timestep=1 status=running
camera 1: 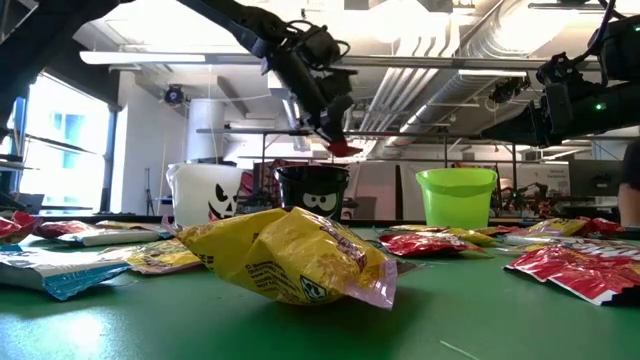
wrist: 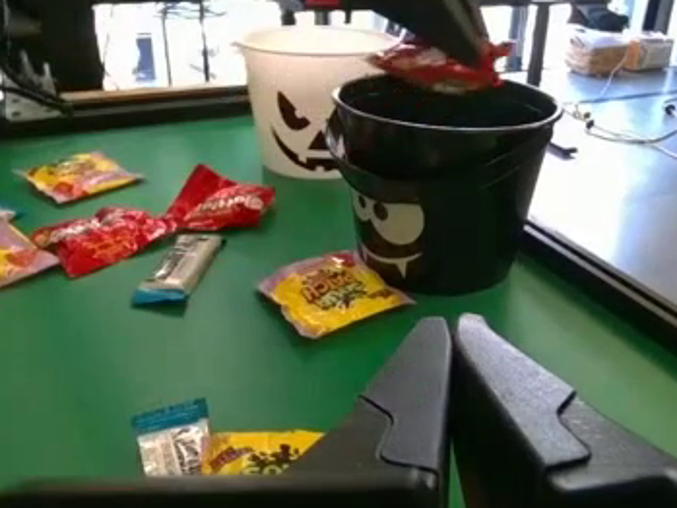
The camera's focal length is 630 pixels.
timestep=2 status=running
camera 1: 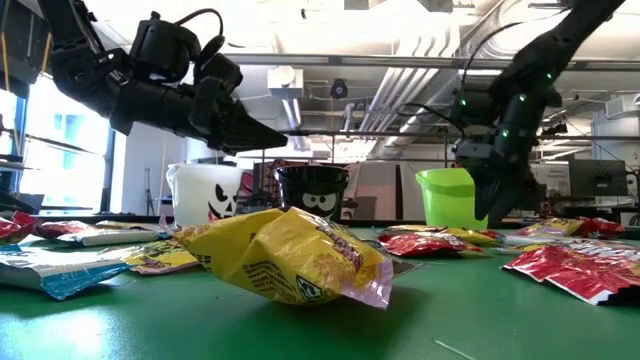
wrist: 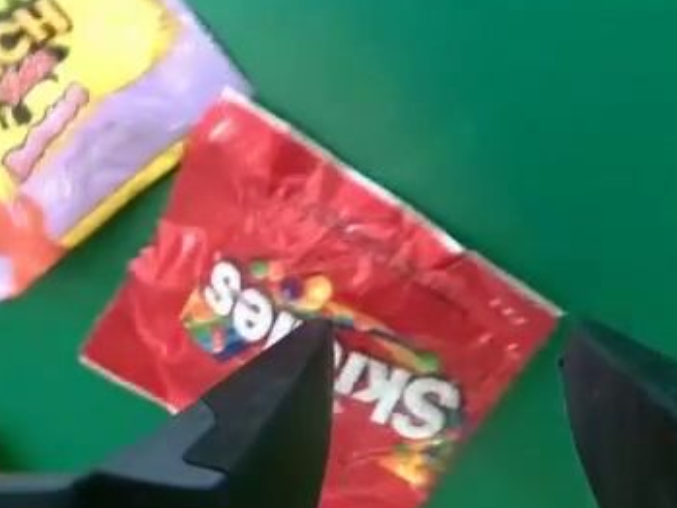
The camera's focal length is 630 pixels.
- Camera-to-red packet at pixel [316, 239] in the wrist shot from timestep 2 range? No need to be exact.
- 5 inches
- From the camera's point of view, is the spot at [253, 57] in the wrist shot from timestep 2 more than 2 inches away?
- Yes
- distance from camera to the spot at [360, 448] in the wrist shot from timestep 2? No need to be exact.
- 5 inches
